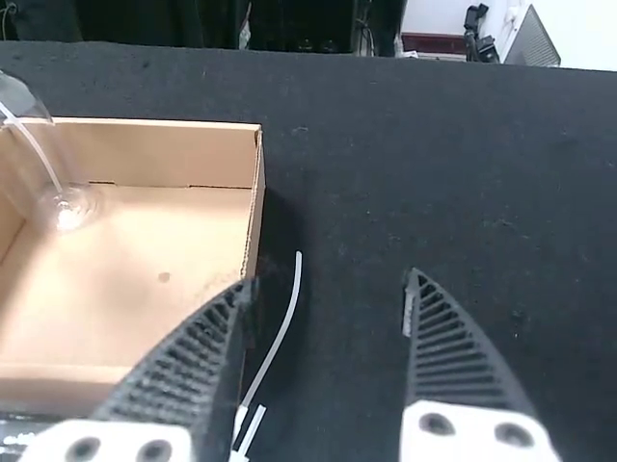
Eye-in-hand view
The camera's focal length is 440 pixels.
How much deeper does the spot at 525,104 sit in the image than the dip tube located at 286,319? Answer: 142 mm
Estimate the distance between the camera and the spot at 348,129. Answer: 398 mm
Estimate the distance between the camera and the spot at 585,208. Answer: 344 mm
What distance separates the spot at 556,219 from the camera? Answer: 336 mm
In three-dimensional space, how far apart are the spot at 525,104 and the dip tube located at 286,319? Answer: 320 mm
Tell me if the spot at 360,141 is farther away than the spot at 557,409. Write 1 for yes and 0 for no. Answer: 1
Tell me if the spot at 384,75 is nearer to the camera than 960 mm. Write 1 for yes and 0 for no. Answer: 1
